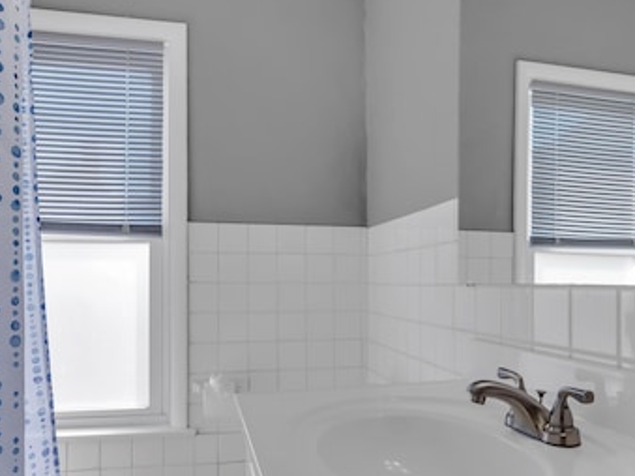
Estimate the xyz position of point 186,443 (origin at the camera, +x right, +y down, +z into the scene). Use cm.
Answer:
(-52, 82, 205)

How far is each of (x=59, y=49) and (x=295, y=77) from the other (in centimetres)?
92

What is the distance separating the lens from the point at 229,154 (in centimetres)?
219

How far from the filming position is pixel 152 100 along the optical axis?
2180 millimetres

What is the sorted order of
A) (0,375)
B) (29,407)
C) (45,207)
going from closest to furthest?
1. (0,375)
2. (29,407)
3. (45,207)

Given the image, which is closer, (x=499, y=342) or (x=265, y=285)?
(x=499, y=342)

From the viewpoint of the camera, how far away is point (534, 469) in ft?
2.53

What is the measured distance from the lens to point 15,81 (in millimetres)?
818

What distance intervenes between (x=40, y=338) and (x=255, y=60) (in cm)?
156

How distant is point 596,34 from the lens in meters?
1.01

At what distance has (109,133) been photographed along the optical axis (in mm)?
2132

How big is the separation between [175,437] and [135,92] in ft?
4.51

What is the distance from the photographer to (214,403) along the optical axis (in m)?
1.99

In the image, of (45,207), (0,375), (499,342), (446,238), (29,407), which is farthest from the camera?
(45,207)

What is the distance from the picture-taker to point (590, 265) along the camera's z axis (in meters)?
0.99

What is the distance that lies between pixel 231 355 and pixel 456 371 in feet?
3.31

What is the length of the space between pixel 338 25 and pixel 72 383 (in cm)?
182

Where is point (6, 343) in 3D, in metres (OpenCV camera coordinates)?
(-0.43, 0.15, 0.73)

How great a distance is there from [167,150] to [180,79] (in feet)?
0.94

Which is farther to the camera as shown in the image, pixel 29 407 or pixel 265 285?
pixel 265 285

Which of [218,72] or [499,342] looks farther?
[218,72]

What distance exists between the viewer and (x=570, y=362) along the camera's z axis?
0.97m

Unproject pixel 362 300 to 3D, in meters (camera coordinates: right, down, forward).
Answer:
(0.19, 0.28, 2.27)
